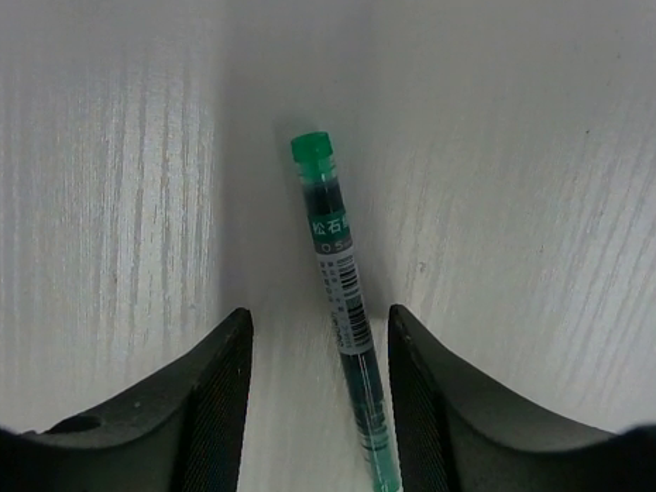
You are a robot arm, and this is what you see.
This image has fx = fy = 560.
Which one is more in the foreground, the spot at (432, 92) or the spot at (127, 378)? the spot at (432, 92)
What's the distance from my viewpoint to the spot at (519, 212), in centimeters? about 14.5 centimetres
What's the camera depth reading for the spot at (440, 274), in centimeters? about 15.0 centimetres
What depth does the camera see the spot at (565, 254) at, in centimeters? about 15.0 centimetres
